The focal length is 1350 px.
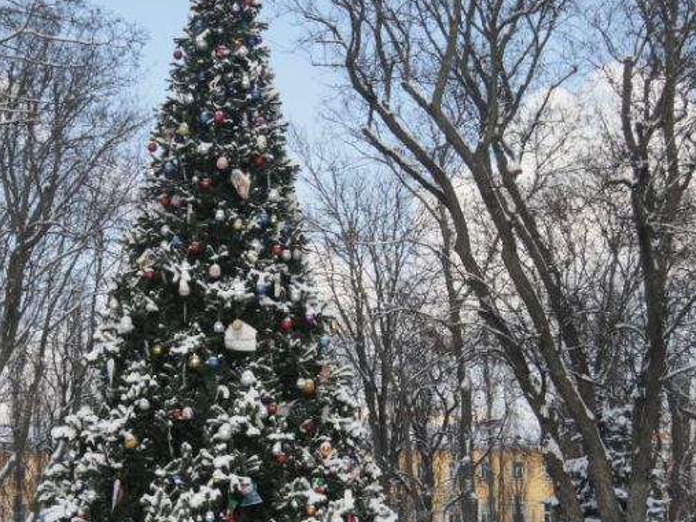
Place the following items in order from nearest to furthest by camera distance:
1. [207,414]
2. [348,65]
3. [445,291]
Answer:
[207,414] < [348,65] < [445,291]

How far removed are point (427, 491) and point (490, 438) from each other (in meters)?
4.79

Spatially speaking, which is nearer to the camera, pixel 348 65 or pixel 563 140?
pixel 348 65

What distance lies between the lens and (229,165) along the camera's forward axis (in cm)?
1647

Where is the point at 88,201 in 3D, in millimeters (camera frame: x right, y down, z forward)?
(-6097, -1405, 31435)

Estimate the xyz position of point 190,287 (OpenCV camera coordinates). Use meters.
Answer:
(-1.87, 0.32, 15.84)

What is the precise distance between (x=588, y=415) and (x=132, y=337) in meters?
9.64

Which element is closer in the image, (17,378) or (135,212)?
(135,212)

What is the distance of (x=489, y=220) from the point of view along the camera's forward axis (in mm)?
34129

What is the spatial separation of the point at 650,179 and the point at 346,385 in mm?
8489

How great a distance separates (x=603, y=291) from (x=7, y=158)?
553 inches

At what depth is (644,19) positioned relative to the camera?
2316cm

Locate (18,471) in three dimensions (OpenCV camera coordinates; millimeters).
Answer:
(-10927, 6985, 43900)

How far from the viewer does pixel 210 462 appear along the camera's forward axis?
14778mm

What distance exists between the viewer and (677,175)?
23119 millimetres

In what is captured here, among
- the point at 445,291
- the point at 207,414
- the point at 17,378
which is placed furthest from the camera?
the point at 17,378

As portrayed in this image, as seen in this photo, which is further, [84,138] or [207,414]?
[84,138]

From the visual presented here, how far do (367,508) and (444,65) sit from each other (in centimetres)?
874

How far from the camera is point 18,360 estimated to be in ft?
128

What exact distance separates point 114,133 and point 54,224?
8.24ft

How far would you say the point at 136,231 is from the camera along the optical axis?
1649cm

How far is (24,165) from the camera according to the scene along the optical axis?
29.5 m

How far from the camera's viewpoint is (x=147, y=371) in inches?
613
